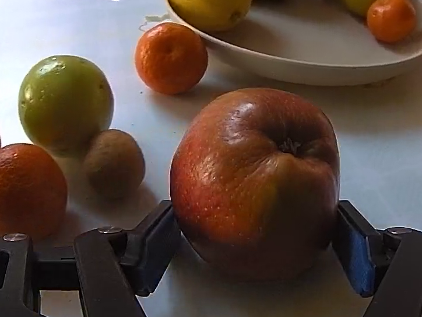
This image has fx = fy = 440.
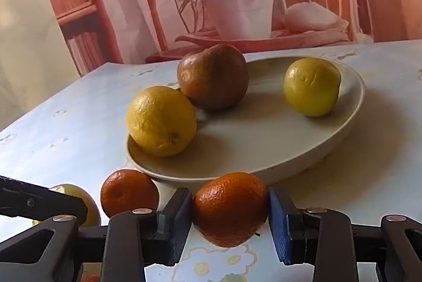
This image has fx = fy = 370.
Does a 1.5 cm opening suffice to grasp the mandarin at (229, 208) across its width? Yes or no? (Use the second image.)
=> No
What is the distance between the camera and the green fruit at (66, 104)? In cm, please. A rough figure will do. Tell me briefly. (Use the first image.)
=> 17 cm from the camera.
